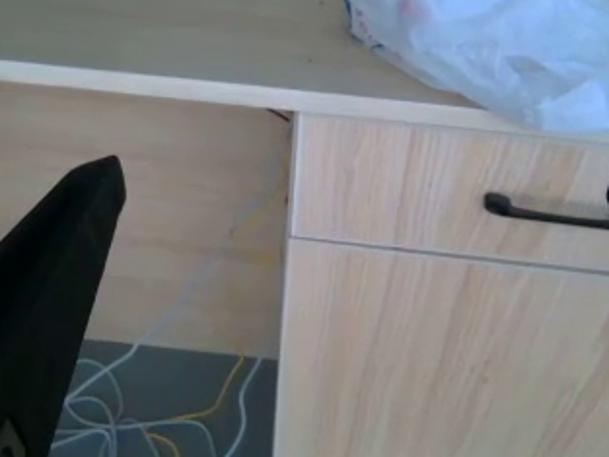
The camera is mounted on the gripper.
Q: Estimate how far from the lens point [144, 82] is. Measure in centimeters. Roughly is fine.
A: roughly 48 centimeters
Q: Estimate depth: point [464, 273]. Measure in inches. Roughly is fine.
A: roughly 23 inches
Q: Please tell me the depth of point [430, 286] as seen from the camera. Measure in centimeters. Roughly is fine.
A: roughly 59 centimeters
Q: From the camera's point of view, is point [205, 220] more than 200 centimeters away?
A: no
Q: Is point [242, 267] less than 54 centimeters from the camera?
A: no
